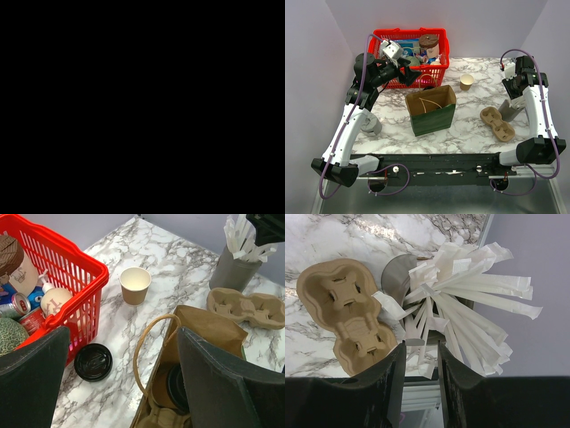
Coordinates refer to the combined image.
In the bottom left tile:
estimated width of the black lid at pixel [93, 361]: 9.0 centimetres
